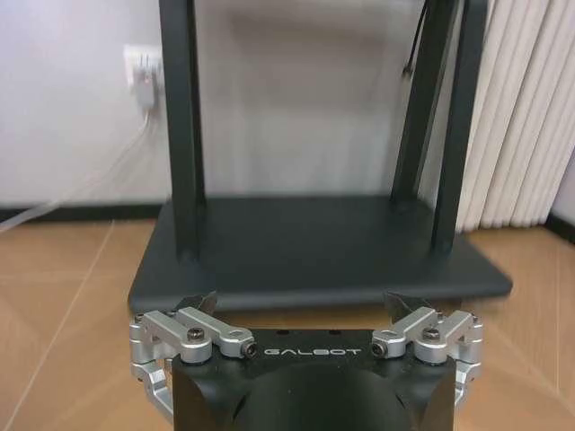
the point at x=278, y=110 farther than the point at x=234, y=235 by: 13.0 centimeters
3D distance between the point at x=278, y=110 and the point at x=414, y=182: 38.9 centimeters
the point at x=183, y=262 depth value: 66.6 centimeters
